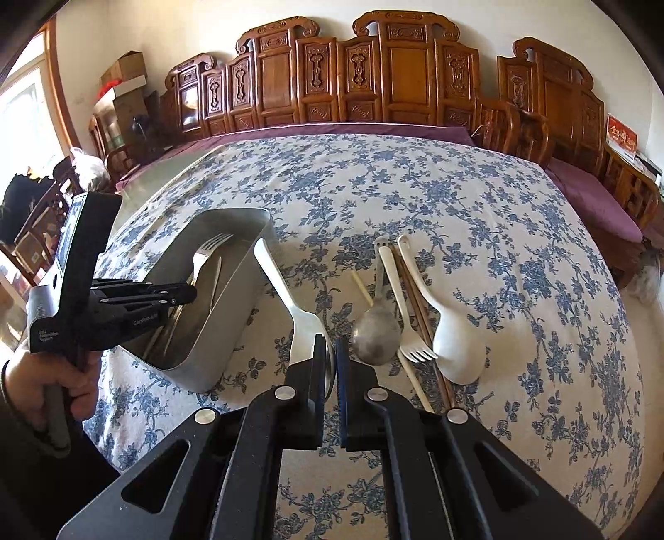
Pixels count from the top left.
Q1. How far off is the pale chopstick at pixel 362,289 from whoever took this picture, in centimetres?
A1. 25.6 centimetres

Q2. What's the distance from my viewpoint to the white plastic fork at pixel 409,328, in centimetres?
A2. 22.0 centimetres

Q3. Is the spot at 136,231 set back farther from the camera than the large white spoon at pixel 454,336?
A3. yep

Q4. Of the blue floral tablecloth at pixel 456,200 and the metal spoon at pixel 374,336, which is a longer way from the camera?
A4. the blue floral tablecloth

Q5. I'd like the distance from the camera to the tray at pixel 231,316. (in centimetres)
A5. 21.8 centimetres

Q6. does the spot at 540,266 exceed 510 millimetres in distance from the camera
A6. nope

